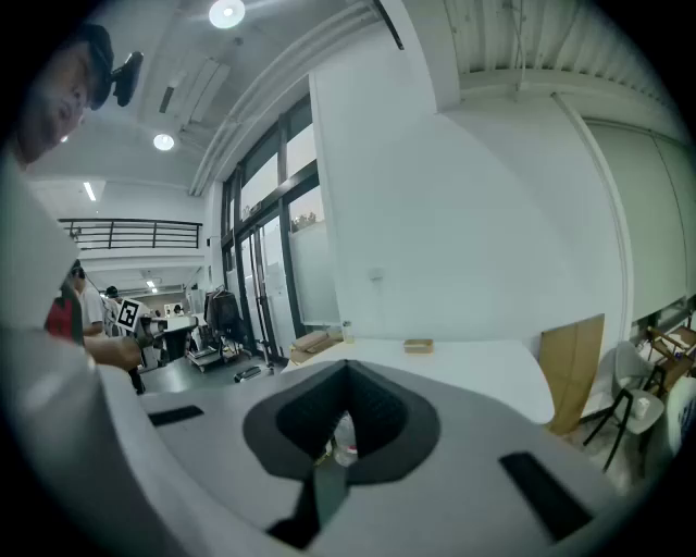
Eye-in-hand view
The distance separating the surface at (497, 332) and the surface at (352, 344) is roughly one hundred two centimetres.
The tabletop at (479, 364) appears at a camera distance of fifty-eight centimetres.
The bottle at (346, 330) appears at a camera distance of one hundred twenty-four centimetres.
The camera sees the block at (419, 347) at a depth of eighty-five centimetres.
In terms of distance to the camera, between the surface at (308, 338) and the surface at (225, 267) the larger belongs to the surface at (225, 267).
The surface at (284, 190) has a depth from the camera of two hundred twenty-five centimetres.
